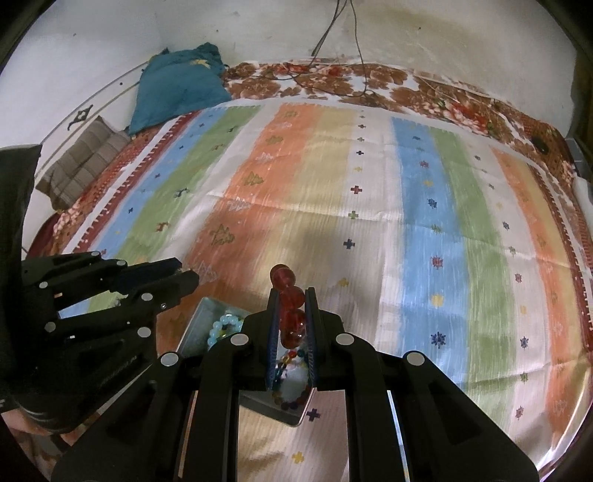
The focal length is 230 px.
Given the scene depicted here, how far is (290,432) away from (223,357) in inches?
8.15

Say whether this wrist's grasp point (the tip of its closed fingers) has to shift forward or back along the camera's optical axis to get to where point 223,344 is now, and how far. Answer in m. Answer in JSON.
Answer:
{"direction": "back", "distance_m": 0.056}

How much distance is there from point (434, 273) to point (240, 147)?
1.497 feet

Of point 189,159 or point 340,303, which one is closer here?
point 340,303

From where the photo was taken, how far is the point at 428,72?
59.5cm

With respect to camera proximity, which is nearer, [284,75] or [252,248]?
[252,248]

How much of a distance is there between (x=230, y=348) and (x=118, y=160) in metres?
0.78

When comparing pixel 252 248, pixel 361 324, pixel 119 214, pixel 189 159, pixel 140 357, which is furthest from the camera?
pixel 189 159

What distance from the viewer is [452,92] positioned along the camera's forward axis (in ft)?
1.81

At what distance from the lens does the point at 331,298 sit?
276mm

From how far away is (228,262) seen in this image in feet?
1.03

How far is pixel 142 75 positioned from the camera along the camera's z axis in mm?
656

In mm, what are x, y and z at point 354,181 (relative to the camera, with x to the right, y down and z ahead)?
(103, -107, 385)

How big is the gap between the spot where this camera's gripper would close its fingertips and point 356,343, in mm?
58

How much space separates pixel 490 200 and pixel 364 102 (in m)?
0.45

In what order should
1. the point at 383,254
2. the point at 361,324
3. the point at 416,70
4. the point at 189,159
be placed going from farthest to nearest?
the point at 416,70 > the point at 189,159 > the point at 383,254 > the point at 361,324

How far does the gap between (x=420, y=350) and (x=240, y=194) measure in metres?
0.37

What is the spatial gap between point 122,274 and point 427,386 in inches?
6.49

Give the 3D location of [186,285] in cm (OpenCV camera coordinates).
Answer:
(-7.2, 2.8, 13.7)

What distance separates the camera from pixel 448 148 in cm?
44.0

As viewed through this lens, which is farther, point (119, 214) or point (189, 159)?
point (189, 159)

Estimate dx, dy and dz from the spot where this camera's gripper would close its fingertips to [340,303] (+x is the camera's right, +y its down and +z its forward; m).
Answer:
(0.054, 0.039, 0.142)

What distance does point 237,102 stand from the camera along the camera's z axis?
2.074 feet

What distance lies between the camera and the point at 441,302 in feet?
0.84

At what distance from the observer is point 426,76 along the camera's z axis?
0.59 meters

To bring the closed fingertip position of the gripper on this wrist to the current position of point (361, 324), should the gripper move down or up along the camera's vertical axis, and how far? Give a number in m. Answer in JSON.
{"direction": "down", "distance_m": 0.061}

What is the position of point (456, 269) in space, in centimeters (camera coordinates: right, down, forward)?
(23.8, 4.0, 27.7)
